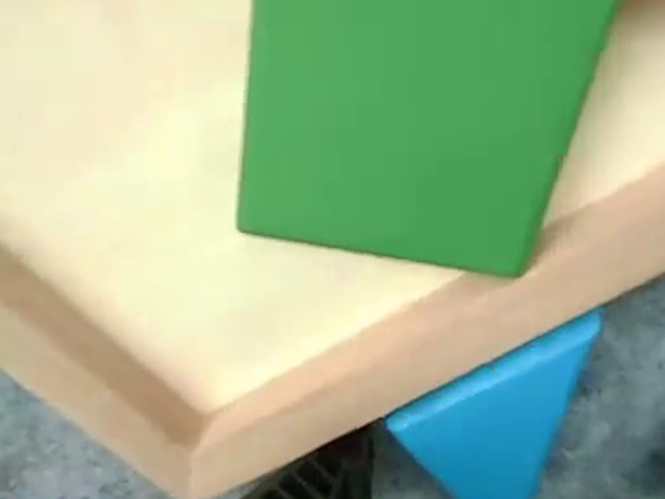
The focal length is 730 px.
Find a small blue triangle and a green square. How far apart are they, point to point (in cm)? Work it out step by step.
Small blue triangle: pixel (480, 434), depth ≈ 10.7 cm
Green square: pixel (421, 75), depth ≈ 7.8 cm
Difference across the image ≈ 4.3 cm
Depth difference = 10.7 − 7.8 = 2.9 cm
Total distance = √(difference across the image² + depth difference²) = √(4.3² + 2.9²) = 5.2 cm
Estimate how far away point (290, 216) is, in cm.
8.6
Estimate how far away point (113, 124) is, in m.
0.087
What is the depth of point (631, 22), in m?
0.082
